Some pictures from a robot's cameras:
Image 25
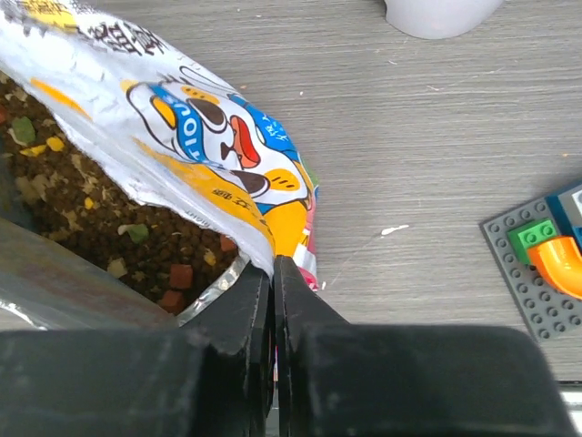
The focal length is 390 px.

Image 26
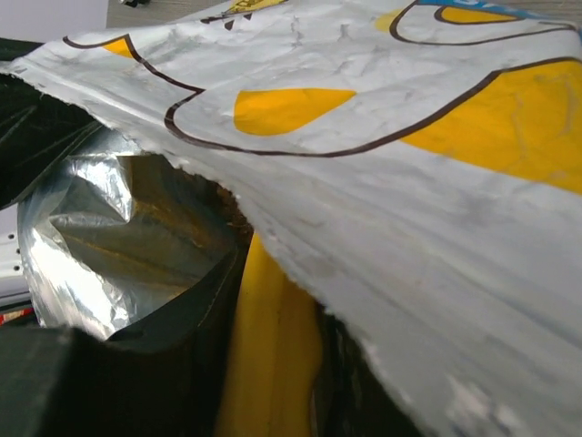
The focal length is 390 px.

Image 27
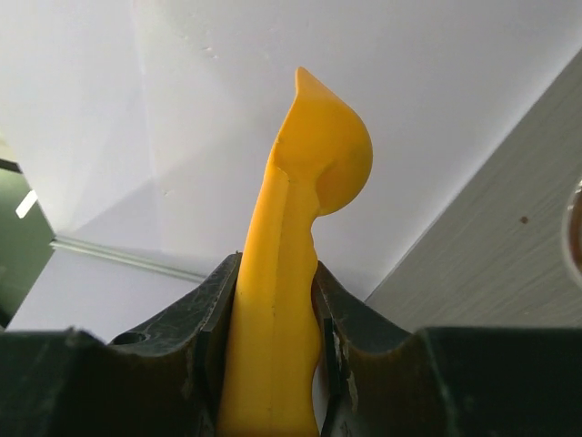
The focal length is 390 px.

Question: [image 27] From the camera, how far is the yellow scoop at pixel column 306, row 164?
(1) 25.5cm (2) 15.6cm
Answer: (2)

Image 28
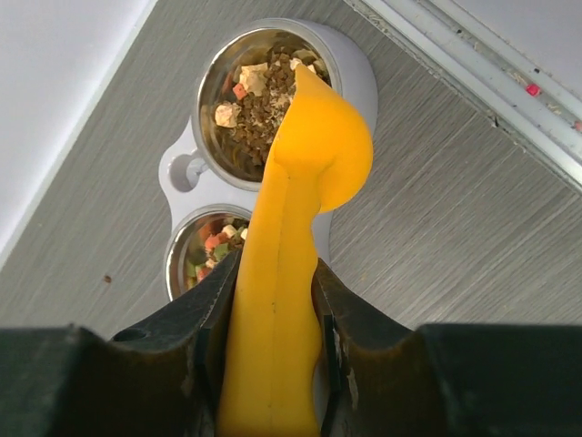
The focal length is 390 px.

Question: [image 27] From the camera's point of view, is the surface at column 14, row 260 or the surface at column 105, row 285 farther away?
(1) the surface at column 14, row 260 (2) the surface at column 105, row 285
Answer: (1)

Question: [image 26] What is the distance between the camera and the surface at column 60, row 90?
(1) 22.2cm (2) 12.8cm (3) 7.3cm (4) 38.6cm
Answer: (2)

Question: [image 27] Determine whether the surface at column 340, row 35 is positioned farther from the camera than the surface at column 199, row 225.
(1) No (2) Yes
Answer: (1)

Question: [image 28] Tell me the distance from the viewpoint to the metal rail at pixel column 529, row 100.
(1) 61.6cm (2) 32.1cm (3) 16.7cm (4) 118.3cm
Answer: (2)

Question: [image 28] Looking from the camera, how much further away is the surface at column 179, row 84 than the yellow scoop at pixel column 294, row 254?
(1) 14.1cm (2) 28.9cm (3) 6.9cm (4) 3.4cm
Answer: (2)

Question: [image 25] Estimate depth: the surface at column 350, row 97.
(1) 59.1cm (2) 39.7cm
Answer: (2)

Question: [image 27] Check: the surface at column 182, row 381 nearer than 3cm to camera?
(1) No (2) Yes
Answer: (1)

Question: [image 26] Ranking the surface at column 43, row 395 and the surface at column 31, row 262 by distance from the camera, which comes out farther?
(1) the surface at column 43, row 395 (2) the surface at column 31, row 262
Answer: (2)

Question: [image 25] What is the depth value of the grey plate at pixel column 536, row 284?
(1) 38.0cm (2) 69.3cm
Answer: (1)

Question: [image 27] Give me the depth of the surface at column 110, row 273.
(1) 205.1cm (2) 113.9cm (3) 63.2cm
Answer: (2)

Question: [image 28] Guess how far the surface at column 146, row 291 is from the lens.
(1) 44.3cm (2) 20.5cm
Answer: (1)

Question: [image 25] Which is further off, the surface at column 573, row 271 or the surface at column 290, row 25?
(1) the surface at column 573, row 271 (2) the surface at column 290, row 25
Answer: (2)

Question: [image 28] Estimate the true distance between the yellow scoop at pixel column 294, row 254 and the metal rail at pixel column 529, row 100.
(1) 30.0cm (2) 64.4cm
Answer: (1)

